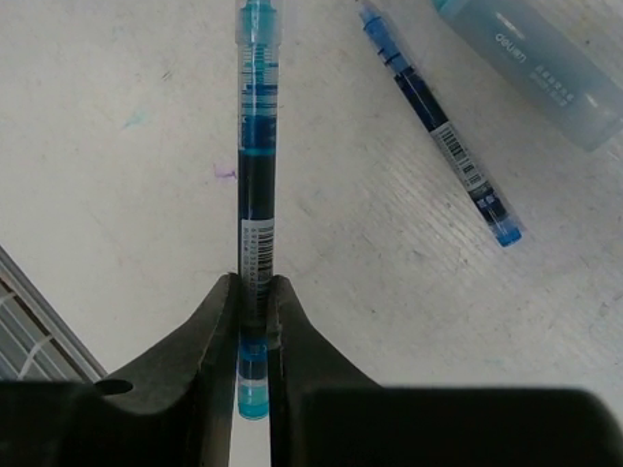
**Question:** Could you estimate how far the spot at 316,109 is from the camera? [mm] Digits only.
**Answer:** 253

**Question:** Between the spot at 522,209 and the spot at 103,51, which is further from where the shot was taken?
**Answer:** spot at 103,51

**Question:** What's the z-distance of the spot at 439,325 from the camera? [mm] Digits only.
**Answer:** 262

